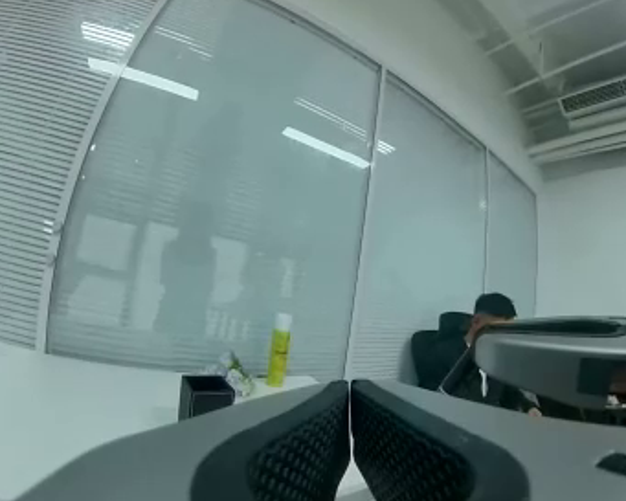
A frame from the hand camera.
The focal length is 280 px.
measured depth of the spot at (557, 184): 7.3 feet
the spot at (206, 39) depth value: 2.9 feet
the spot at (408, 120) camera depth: 4.6 feet
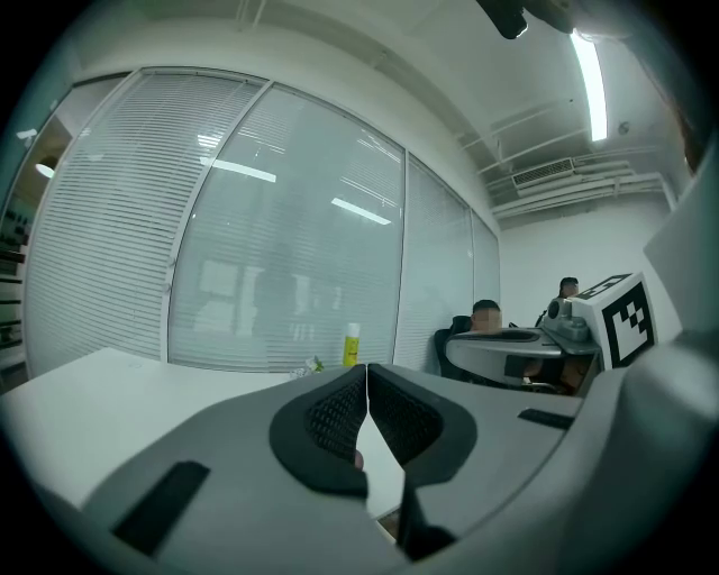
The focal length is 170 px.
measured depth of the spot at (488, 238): 6.4 feet
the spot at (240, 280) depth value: 1.9 feet
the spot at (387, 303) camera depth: 3.1 feet
